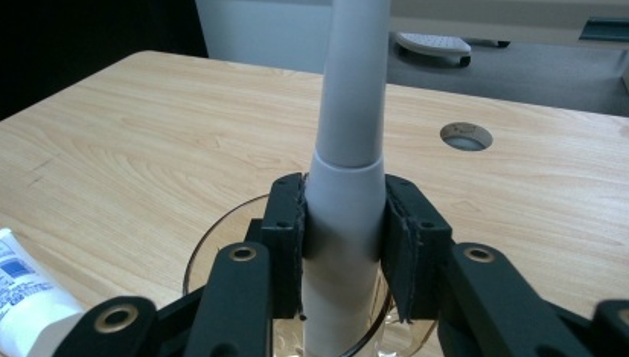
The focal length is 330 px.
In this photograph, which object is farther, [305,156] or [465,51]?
[465,51]

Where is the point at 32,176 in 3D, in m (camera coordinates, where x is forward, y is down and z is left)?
(0.338, -0.002, 0.292)

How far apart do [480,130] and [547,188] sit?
0.296ft

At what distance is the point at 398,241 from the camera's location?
0.083 meters

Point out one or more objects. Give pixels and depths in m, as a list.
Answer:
- grey toothbrush handle [348,150]: 0.079 m

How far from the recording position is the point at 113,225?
0.914 ft

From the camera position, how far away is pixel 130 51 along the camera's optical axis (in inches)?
55.00

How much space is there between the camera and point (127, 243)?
263 millimetres

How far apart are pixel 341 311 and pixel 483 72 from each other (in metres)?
1.777

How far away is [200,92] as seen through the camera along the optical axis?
1.469 feet

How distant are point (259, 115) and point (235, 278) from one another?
1.140ft

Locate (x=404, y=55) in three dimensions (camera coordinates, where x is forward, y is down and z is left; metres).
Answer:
(1.789, -0.662, -0.485)

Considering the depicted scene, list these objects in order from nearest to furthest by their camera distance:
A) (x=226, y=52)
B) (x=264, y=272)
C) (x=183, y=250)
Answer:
1. (x=264, y=272)
2. (x=183, y=250)
3. (x=226, y=52)

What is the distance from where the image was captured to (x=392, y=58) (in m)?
1.773

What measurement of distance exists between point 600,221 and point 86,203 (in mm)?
428

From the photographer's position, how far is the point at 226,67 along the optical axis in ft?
1.642

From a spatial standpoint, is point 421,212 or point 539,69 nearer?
point 421,212

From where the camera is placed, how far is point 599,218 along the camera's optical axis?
0.817ft
